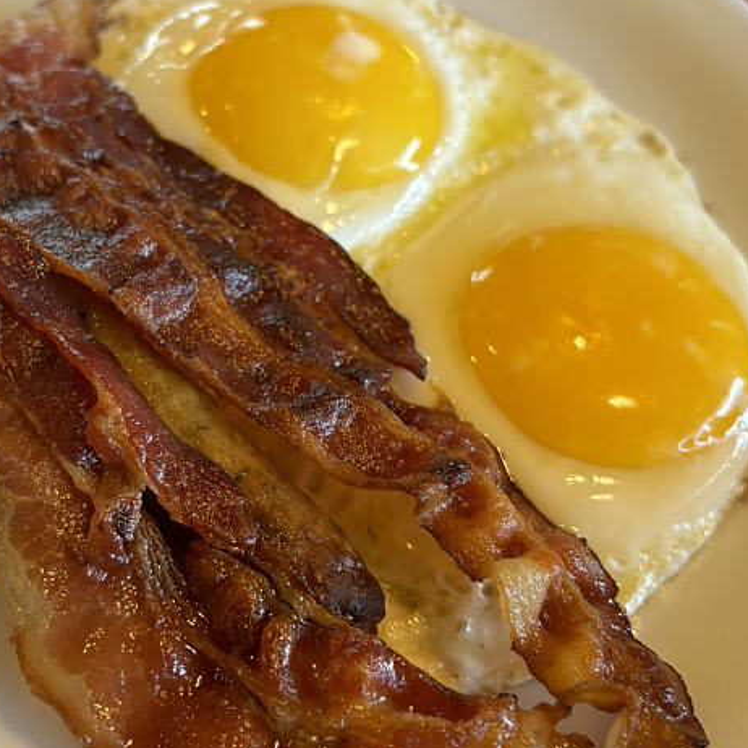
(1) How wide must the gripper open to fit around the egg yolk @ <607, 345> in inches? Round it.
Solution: 2 inches
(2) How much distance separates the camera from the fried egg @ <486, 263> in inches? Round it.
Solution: 10 inches
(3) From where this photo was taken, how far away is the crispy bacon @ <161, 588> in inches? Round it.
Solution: 8 inches
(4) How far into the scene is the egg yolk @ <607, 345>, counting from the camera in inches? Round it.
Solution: 10 inches
